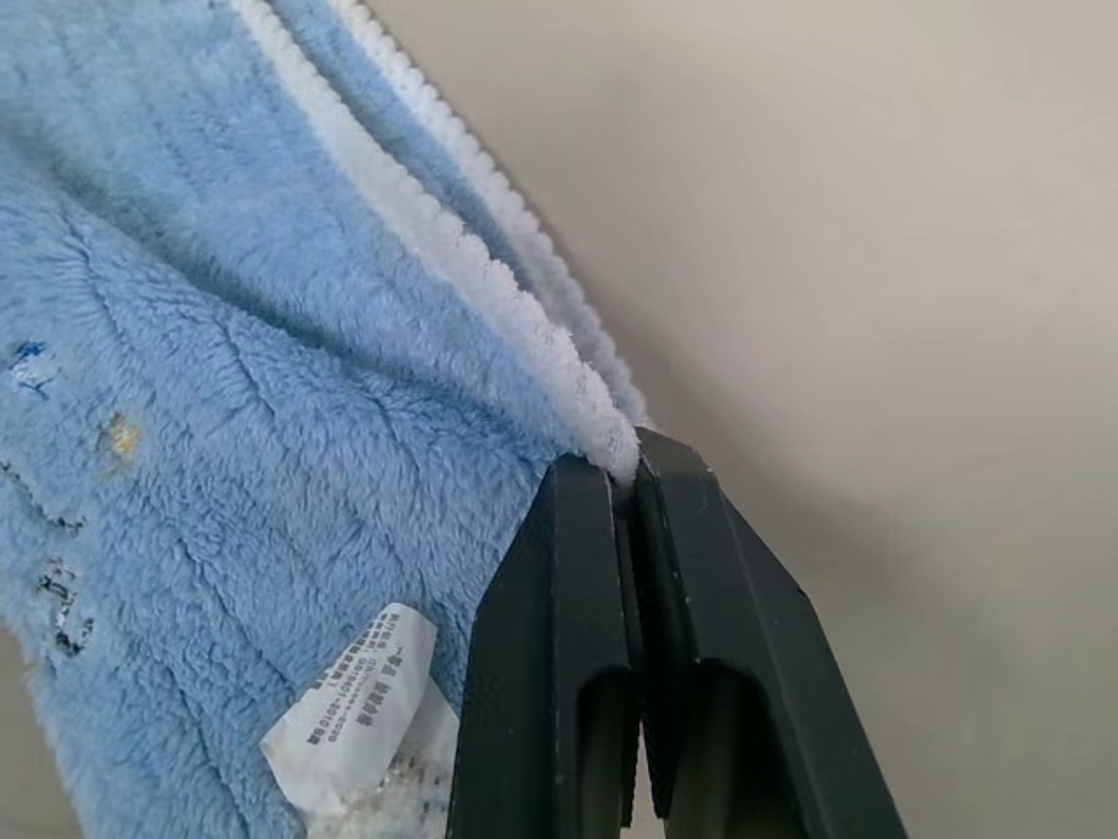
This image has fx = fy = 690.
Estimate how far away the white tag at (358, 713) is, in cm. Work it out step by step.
Real span ~ 1.4 cm
Edge pixels: (324, 677), (395, 751)
Span in pixels = sqrt((395 - 324)**2 + (751 - 677)**2) = 103 px
Distance from the camera = focal length * real span / span in pixels = 690 * 1.4 / 103 = 9.4 cm
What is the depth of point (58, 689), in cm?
10.3
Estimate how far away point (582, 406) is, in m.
0.09
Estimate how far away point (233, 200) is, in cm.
12.1
